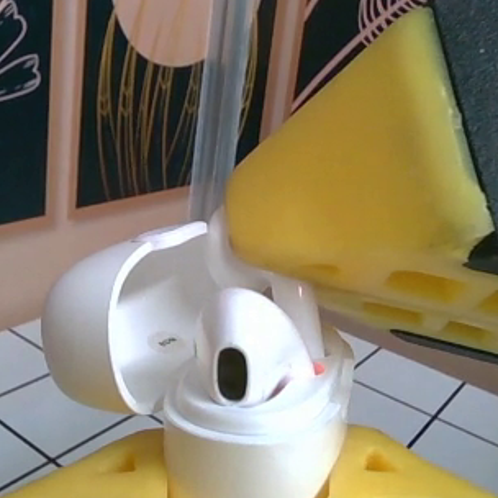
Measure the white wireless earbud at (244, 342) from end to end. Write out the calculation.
Physical size ≈ 1.3 cm
Edge pixels: (219, 292), (271, 395)
Apparent size = √((271 − 219)² + (395 − 292)²) = 115 px
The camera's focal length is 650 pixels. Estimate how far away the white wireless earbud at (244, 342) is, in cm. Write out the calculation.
Distance from the camera = focal length × physical size / apparent size = 650 × 1.3 / 115 = 7.3 cm
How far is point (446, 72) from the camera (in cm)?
8.0
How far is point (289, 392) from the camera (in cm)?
7.6
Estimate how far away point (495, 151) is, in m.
0.075
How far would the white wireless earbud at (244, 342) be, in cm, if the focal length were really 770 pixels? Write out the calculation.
Distance from the camera = focal length × physical size / apparent size = 770 × 1.3 / 115 = 8.7 cm
